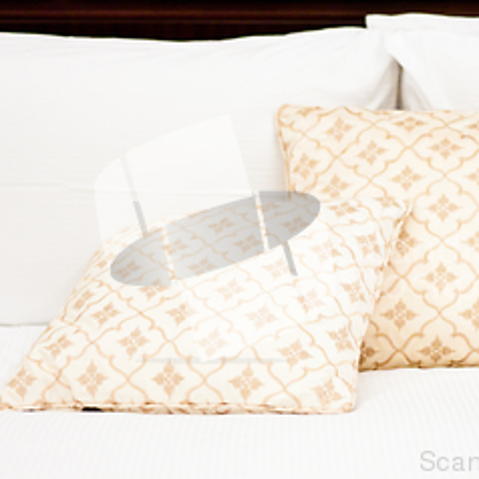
the pillow seen at <220, 325> longest visible dimension ... 18.9 in
